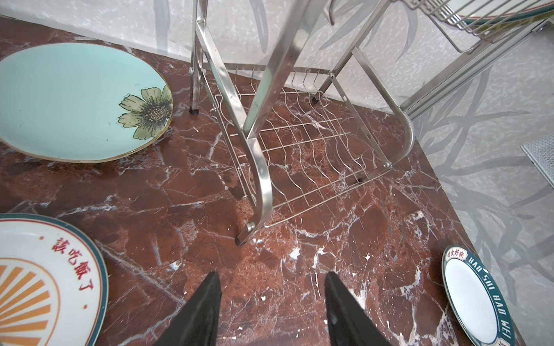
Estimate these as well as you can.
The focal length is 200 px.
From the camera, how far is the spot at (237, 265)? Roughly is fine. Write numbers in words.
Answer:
eleven inches
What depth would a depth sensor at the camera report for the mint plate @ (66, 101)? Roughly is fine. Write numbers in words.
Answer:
ten inches
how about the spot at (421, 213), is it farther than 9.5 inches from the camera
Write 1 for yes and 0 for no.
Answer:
1
